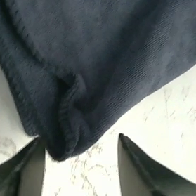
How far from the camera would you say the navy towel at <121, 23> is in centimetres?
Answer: Approx. 19.3 cm
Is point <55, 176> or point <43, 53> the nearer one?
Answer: Point <43, 53>
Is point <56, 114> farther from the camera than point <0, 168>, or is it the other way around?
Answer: Point <56, 114>
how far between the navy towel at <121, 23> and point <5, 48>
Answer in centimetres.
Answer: Approx. 8.3 cm
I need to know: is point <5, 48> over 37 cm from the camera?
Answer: Nope
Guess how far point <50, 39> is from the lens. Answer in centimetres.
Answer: Approx. 16.5 cm
